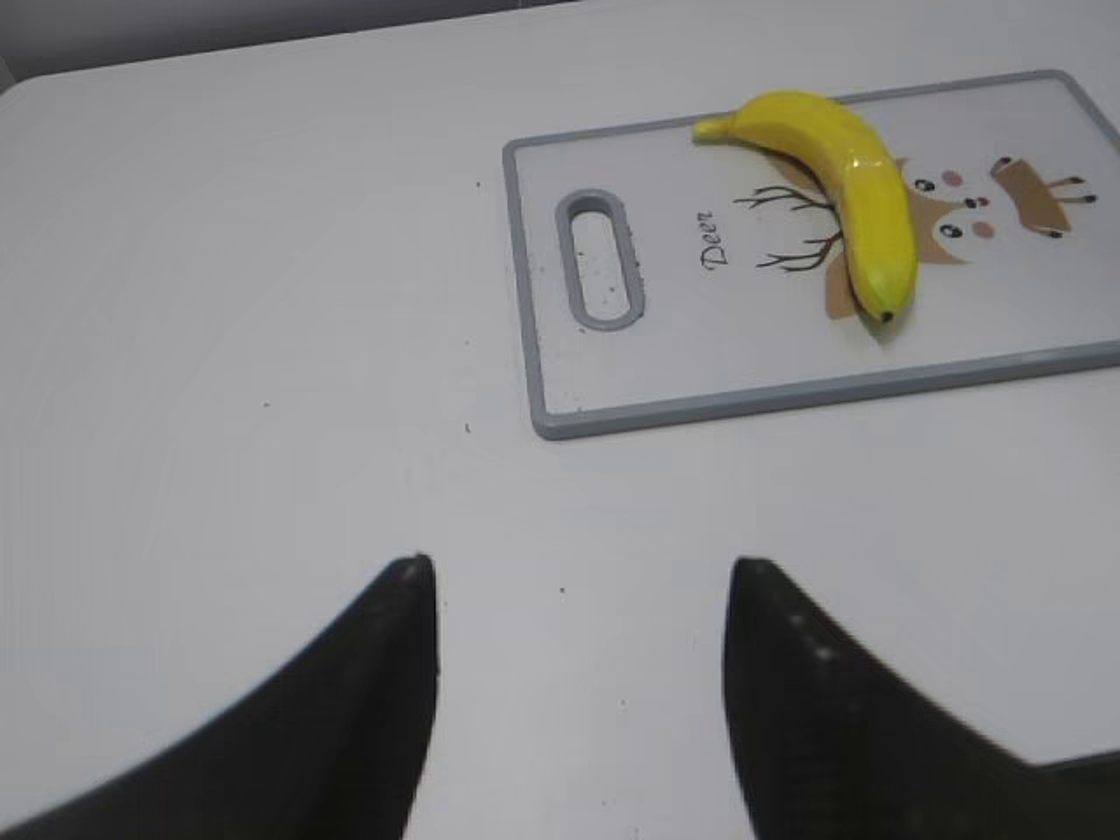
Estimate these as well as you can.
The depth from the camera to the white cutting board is 20 in.
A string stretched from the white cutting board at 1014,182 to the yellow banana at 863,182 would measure 4 in.
